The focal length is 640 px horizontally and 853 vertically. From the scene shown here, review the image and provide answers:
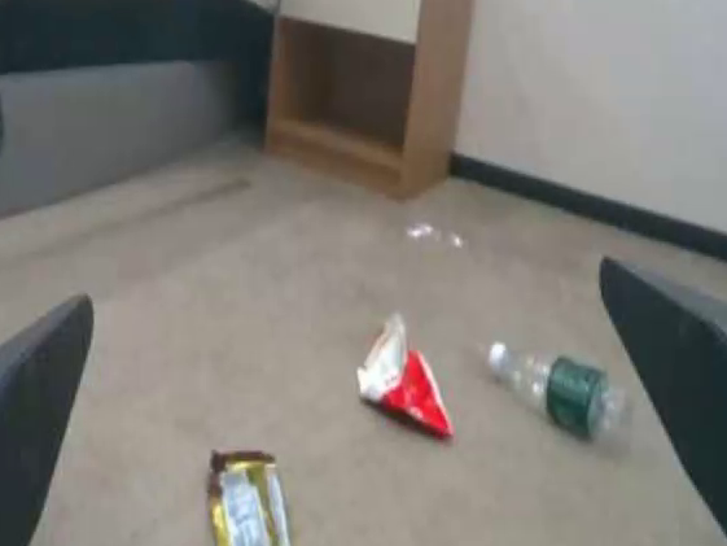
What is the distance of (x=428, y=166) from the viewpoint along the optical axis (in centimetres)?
161.3

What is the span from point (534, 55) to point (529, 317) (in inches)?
28.61

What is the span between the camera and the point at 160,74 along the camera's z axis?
1355 mm

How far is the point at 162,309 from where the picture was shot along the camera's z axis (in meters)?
0.899

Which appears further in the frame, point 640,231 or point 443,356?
point 640,231

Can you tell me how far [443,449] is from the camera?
29.74 inches

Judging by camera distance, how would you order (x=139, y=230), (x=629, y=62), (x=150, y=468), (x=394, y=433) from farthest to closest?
(x=629, y=62) → (x=139, y=230) → (x=394, y=433) → (x=150, y=468)

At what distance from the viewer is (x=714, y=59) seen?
146.8 centimetres

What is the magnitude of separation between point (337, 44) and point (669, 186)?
0.899 m

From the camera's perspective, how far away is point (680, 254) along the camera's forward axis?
151.2 cm

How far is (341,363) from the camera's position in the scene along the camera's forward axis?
34.27 inches

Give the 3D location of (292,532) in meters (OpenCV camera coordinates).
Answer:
(-0.068, 0.181, 0.602)

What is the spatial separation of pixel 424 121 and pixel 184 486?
1065 millimetres

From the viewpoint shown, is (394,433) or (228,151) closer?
(394,433)

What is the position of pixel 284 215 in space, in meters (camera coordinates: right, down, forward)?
(-0.165, -0.088, 1.297)

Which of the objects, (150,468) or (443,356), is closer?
(150,468)

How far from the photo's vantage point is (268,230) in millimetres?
1228

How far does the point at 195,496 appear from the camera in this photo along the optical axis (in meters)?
0.613

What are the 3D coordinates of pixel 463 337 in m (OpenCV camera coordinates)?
(0.149, 0.073, 1.001)

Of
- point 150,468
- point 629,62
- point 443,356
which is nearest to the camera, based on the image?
point 150,468

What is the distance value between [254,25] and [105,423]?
3.964 feet

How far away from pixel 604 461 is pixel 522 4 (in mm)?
1071

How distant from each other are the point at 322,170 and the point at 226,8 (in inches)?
15.25
